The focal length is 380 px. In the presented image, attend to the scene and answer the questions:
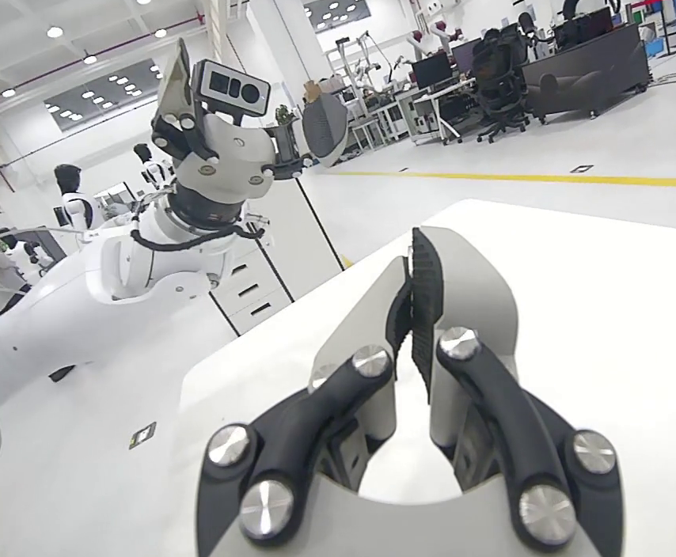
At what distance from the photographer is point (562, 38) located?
3451 millimetres

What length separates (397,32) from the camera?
6.51 meters

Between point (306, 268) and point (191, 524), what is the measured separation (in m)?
2.21

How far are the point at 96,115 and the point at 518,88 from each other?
6.54 m

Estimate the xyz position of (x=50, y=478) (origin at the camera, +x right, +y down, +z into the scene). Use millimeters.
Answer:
(-1594, 1108, 2239)

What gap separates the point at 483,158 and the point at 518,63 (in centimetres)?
134.5

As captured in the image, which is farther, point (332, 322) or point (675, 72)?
point (675, 72)

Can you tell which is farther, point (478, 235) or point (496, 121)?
point (496, 121)

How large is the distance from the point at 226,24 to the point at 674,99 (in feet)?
19.45

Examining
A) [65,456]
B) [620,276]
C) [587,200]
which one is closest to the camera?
[620,276]

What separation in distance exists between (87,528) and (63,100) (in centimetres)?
684.5

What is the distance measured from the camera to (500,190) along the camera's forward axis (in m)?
2.80

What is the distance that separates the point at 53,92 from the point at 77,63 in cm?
61.0

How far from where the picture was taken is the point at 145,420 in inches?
91.30

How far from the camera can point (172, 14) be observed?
5956mm

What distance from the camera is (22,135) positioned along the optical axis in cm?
615.4

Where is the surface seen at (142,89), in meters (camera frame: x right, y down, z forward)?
(-3.230, -3.154, 6.404)

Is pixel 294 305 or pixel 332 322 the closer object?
pixel 332 322

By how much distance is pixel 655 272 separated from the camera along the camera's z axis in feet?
1.05

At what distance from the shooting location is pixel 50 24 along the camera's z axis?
5012 millimetres

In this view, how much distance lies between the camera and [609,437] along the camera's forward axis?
0.23 meters

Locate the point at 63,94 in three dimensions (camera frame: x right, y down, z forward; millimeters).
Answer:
(-4397, -2939, 6203)

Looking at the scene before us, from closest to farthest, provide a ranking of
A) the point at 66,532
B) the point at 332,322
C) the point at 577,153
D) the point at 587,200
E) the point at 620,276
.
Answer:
the point at 620,276
the point at 332,322
the point at 66,532
the point at 587,200
the point at 577,153
